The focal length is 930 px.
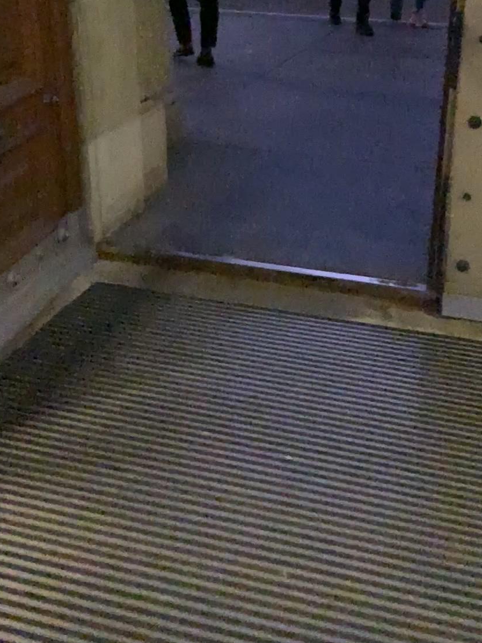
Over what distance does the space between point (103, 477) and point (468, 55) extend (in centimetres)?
167

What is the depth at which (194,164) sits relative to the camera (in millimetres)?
4554

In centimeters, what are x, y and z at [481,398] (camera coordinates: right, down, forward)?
(71, 23, 275)

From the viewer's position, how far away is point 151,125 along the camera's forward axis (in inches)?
159

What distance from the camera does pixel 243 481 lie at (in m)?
2.43

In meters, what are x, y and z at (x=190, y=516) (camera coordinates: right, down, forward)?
(-0.12, 0.47, 2.32)

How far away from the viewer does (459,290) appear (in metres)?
3.20

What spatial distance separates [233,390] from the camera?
110 inches

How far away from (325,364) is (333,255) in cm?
75

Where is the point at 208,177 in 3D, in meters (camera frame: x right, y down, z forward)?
(-0.16, -0.69, 4.39)

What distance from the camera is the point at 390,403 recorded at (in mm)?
2732

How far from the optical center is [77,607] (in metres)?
2.07

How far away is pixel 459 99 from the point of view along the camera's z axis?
9.55 feet

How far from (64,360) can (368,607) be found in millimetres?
1323

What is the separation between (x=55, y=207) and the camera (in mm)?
3356
